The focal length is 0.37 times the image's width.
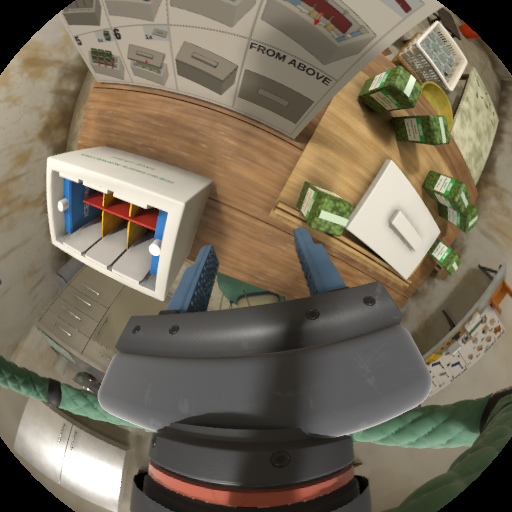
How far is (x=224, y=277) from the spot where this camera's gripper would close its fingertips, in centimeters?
104.7

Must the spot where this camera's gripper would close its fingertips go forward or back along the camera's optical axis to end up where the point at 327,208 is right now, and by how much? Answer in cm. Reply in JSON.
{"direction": "forward", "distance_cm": 5.8}

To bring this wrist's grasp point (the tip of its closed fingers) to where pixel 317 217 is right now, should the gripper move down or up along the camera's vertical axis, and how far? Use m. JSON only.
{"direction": "up", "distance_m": 0.040}

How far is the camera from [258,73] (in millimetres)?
146

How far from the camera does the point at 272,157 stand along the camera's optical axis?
0.28 meters

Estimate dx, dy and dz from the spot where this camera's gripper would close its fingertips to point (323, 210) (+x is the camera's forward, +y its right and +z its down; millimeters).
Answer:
(59, 82, -47)

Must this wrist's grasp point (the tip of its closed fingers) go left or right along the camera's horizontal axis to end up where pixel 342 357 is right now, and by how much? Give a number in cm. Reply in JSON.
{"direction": "right", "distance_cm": 2.4}

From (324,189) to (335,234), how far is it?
79 mm

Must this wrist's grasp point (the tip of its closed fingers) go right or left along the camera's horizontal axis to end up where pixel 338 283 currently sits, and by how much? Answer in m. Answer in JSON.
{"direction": "right", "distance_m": 0.040}

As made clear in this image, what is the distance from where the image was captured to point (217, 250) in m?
0.37

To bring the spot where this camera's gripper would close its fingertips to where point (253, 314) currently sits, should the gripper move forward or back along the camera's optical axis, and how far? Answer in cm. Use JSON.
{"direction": "back", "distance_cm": 8.9}

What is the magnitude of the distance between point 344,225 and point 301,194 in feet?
0.33

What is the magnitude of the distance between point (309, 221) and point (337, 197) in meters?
0.05

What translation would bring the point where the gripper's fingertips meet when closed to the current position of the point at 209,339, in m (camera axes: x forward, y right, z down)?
(-0.095, -0.014, 0.035)

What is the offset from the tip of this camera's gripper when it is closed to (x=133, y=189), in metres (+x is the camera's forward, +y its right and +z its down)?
(0.012, -0.130, -0.064)

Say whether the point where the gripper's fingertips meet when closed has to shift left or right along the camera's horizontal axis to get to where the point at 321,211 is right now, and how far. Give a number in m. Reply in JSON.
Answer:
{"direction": "right", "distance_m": 0.079}

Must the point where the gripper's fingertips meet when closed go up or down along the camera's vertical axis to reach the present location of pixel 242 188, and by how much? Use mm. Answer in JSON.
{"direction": "up", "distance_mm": 108}

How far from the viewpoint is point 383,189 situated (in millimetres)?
264

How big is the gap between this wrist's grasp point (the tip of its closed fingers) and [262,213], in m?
0.19

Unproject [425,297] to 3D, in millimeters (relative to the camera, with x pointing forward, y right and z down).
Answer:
(1328, 1707, 418)
